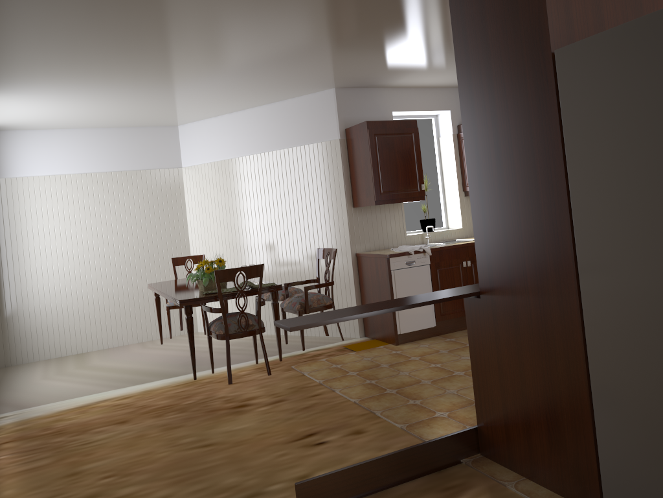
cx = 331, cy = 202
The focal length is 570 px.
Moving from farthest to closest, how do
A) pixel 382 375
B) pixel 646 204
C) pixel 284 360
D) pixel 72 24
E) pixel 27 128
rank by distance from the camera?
pixel 27 128 → pixel 284 360 → pixel 382 375 → pixel 72 24 → pixel 646 204

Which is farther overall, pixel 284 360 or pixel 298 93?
pixel 298 93

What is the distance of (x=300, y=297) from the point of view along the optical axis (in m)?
4.52

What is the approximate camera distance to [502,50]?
2.39 m

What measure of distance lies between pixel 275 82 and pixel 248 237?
6.19ft

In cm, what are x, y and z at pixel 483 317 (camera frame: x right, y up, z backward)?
(70, -53, -265)

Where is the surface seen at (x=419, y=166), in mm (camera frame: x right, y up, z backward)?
(834, 343, -5438)

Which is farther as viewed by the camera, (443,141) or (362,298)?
(443,141)

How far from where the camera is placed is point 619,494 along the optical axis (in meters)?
2.06

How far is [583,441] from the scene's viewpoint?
218 centimetres

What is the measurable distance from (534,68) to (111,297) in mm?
5487

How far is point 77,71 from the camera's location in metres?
4.16

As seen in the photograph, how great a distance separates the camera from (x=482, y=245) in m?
2.61

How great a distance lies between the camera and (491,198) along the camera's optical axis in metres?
2.53

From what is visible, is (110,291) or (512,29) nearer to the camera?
(512,29)

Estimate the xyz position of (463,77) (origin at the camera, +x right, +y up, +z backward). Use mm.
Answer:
(608, 576, -2628)

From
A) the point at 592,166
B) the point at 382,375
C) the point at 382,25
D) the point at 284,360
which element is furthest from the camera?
the point at 284,360

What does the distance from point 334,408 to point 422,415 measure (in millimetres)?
603

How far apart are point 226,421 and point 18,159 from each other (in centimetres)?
406

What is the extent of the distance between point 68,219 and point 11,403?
223cm

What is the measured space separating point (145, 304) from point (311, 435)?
12.6 ft

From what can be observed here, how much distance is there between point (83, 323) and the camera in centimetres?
624

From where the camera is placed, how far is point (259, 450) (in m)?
3.09
